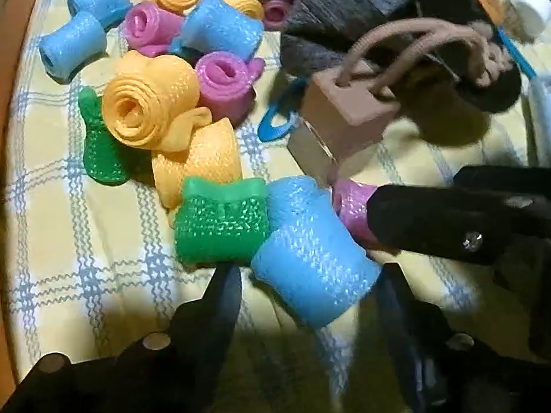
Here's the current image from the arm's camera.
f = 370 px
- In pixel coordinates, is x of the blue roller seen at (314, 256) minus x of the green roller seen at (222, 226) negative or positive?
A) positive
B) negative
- A)
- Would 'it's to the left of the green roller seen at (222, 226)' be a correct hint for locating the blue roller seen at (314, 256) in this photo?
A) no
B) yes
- A)
